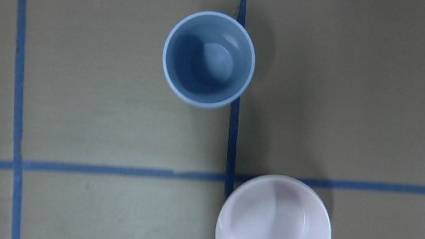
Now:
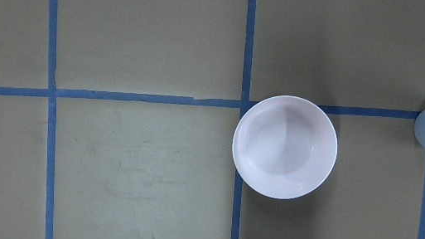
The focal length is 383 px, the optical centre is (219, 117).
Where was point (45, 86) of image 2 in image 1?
[10, 158]
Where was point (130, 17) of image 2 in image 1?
[104, 84]
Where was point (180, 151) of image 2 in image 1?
[158, 229]
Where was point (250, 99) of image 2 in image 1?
[236, 172]
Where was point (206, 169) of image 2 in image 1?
out of view
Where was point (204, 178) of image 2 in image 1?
out of view
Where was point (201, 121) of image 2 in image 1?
[182, 197]
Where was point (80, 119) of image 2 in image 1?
[48, 195]
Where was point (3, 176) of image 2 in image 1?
out of view
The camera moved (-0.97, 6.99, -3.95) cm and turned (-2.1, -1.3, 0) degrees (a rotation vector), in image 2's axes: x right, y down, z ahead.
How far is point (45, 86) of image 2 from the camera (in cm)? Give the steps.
Same point in image 1: (10, 158)
Lens distortion: small
Corrected for the turn = (10, 158) rotated by (2.1, 1.3, 0) degrees = (22, 143)
Shift in y = 143 - 86 = 57 px
Pixels from centre = 143 - 117 = 26 px
Depth = (focal length * move down - pixels from centre * move ahead) / shift = (383 * 6.99 - 26 * (-3.95)) / 57 = (2677.17 - (-102.7)) / 57 = 2779.87 / 57 = 48.8 cm
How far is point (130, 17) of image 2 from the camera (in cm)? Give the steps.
Same point in image 1: (104, 84)
Lens distortion: small
Corrected for the turn = (104, 84) rotated by (2.1, 1.3, 0) degrees = (113, 70)
Shift in y = 70 - 17 = 53 px
Pixels from centre = 70 - 117 = -47 px
Depth = (focal length * move down - pixels from centre * move ahead) / shift = (383 * 6.99 - (-47) * (-3.95)) / 53 = (2677.17 - 185.65) / 53 = 2491.52 / 53 = 47.0 cm
